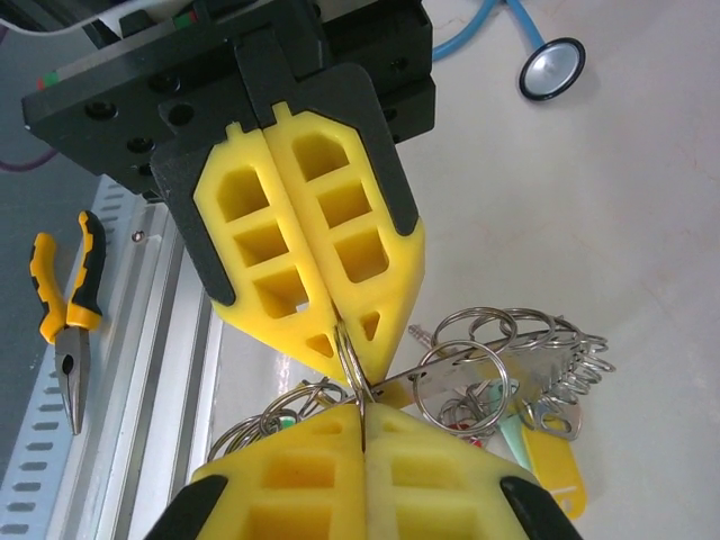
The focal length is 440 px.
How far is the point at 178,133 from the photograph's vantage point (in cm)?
10.0

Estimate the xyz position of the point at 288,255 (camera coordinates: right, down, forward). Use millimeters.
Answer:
(-15, -3, 96)

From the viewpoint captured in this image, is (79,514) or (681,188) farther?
(681,188)

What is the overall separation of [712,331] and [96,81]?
0.923ft

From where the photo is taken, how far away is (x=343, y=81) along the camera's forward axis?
95mm

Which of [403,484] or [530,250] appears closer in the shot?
[403,484]

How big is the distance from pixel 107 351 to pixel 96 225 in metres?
0.10

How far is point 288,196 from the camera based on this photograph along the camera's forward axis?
95 millimetres

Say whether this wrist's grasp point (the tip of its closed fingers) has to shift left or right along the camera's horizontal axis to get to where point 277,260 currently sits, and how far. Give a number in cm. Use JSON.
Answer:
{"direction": "left", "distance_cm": 1.9}

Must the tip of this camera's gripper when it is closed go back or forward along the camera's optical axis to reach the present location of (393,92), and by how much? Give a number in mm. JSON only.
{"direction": "forward", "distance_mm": 42}

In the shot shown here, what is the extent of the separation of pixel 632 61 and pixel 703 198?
12.1 centimetres

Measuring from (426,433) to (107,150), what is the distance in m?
0.10

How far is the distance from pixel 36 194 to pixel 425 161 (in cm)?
31.8

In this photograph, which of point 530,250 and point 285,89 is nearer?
point 285,89

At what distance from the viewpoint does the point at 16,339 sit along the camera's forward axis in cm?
30.3

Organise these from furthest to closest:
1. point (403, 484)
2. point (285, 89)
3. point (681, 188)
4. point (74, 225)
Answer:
point (74, 225), point (681, 188), point (285, 89), point (403, 484)

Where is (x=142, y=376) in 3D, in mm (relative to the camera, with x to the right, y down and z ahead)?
(-135, 66, 274)

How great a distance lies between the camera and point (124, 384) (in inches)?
10.78

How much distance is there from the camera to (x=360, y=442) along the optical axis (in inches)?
2.90

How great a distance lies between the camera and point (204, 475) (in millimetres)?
64

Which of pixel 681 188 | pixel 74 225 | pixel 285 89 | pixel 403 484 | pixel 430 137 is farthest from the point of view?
pixel 74 225

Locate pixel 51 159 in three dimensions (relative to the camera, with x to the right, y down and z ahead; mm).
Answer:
(-266, -96, 379)

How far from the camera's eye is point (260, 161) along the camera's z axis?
0.10 m

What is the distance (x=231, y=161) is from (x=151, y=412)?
222 millimetres

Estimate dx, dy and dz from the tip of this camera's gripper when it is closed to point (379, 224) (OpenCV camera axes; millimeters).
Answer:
(3, -44, 3)

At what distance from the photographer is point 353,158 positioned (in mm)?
96

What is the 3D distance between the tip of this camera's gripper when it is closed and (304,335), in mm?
24
